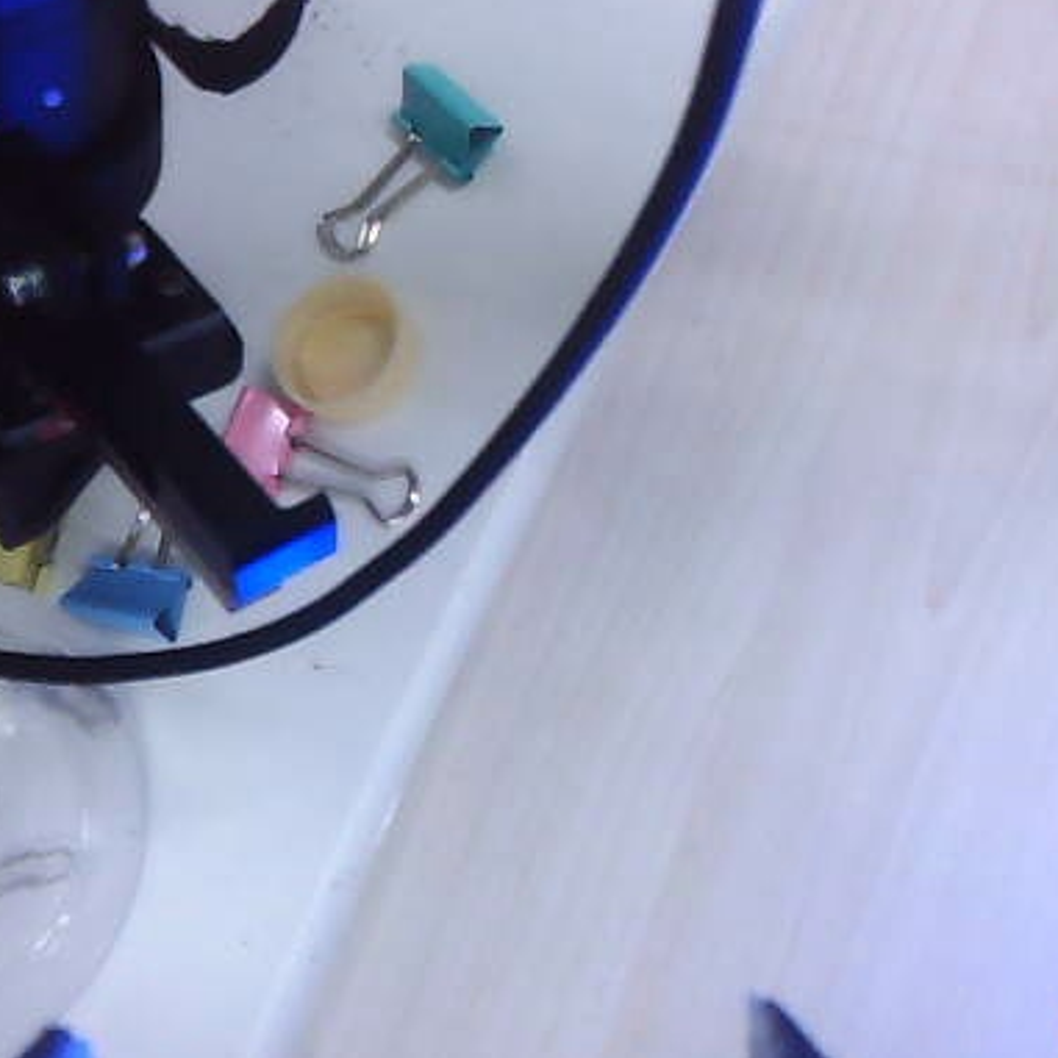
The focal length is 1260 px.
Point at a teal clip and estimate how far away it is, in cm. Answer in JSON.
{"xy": [434, 140], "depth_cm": 30.3}
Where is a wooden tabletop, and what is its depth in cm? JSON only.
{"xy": [876, 431], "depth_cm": 32.5}
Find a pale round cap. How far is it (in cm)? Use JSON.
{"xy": [351, 348], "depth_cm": 29.5}
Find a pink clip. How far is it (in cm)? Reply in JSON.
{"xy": [270, 440], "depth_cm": 29.1}
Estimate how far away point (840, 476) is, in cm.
32.4
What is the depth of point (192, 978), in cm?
27.0
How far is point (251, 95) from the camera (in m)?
0.33
